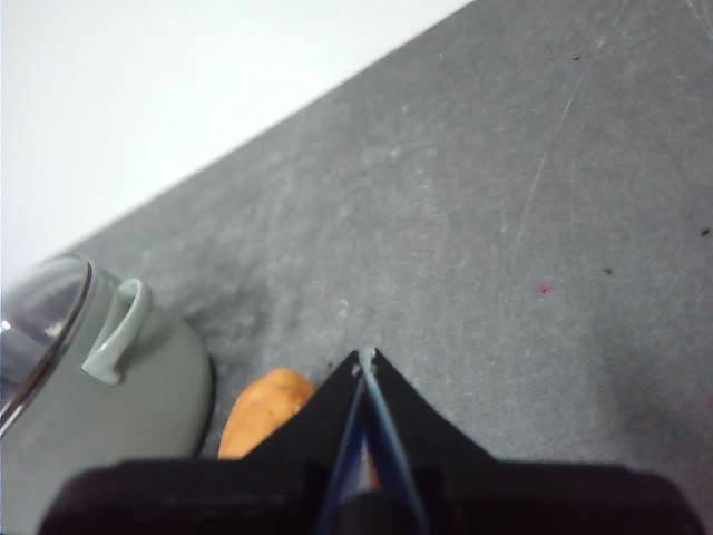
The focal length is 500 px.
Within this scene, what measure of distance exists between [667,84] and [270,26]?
20.68 inches

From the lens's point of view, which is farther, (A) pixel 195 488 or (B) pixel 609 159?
(B) pixel 609 159

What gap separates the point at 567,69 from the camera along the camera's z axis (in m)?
0.447

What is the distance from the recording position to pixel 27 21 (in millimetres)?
687

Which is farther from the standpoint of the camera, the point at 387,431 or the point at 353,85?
the point at 353,85

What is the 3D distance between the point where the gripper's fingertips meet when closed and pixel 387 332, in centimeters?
22.7

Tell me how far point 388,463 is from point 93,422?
0.276 m

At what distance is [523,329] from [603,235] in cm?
7.8

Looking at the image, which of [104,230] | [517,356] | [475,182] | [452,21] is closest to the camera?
[517,356]

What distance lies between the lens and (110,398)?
315 millimetres

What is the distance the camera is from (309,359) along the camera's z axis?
386 millimetres

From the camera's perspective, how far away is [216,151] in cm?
83.8

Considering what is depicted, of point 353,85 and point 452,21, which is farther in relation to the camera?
point 353,85

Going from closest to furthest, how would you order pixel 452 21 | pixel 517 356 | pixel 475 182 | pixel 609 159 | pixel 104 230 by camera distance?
pixel 517 356 < pixel 609 159 < pixel 475 182 < pixel 452 21 < pixel 104 230

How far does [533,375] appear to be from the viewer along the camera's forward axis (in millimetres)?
277

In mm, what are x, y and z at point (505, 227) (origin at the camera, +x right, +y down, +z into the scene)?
(100, -27, 361)

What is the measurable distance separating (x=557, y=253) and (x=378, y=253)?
15.3 cm

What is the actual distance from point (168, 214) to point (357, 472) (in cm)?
74.8

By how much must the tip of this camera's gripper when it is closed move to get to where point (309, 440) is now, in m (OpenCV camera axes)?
(-0.009, 0.003, -0.050)

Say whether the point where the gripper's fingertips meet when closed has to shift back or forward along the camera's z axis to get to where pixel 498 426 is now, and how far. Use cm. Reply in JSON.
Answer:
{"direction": "forward", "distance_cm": 13.5}

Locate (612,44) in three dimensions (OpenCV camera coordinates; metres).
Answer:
(0.213, -0.192, 0.436)

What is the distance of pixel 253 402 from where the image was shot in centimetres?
30.2

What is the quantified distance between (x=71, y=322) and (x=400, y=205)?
27.0 centimetres

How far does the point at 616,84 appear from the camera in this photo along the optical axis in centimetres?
39.7

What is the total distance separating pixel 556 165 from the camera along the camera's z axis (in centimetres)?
37.4

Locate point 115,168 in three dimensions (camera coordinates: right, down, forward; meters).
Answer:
(-0.425, -0.165, 0.859)

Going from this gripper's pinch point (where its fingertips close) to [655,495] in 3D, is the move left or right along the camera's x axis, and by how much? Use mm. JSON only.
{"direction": "right", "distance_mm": 31}
